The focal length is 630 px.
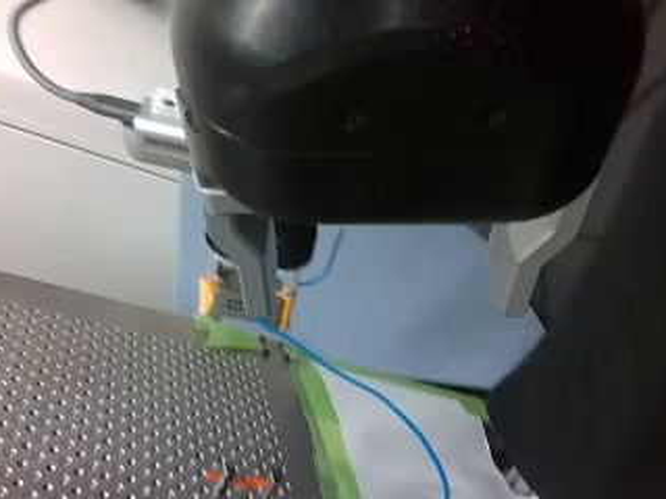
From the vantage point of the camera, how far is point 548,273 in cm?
118.1

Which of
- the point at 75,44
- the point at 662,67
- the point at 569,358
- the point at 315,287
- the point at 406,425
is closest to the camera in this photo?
the point at 406,425

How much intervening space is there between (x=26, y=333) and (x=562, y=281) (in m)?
0.881

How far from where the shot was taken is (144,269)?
120.4 centimetres

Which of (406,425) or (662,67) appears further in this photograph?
(662,67)

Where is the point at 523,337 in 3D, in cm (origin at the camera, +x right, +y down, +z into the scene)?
(32.7, 15.2, 108.2)

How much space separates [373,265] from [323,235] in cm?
10.4

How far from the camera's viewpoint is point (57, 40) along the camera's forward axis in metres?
1.164

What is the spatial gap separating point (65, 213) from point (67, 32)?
1.090 feet

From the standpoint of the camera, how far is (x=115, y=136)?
1.140 m

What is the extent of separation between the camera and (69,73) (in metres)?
1.184

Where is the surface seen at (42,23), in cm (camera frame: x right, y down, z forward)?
(-51.8, -40.3, 115.0)

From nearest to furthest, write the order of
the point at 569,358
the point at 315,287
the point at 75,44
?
the point at 569,358, the point at 315,287, the point at 75,44

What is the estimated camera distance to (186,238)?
0.982 metres

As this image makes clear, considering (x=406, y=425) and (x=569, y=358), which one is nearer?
(x=406, y=425)

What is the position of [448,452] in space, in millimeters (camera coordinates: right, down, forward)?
(144, 253, 781)

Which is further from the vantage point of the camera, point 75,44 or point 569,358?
point 75,44

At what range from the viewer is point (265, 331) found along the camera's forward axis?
81.7cm

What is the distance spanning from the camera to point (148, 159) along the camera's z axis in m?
0.314

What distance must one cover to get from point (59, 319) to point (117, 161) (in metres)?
0.520

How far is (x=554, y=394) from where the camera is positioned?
0.827 meters

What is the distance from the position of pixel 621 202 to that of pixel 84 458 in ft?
2.351

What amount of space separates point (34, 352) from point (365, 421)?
364 mm
